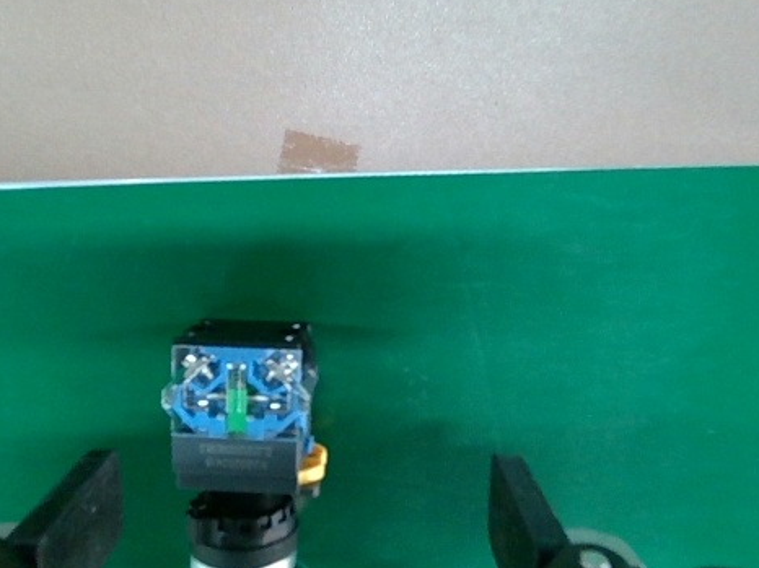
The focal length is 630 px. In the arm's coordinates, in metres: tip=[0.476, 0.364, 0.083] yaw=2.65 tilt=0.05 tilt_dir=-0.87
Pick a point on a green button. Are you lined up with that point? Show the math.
Green button: at (236, 467)
Going straight down, the gripper lands at: (311, 471)
Gap right in the image ≈ -0.016 m
Gap up in the image ≈ 0.007 m
Image right, in the arm's axes = (cos(yaw), sin(yaw)) = (cos(2.65), sin(2.65)) = (-0.882, 0.472)
Image up, in the arm's axes = (-sin(yaw), cos(yaw)) = (-0.472, -0.882)
Move = gap right × image right + gap up × image up = -0.016 × (-0.882, 0.472) + 0.007 × (-0.472, -0.882) = (0.011, -0.014) m
New position = tip + move = (0.476, 0.364) + (0.011, -0.014) = (0.487, 0.350) m
Distance to move = √(0.011² + (-0.014)²) = 0.018 m
Lined up (within 0.02 m)? 0.018 < 0.02, so yes
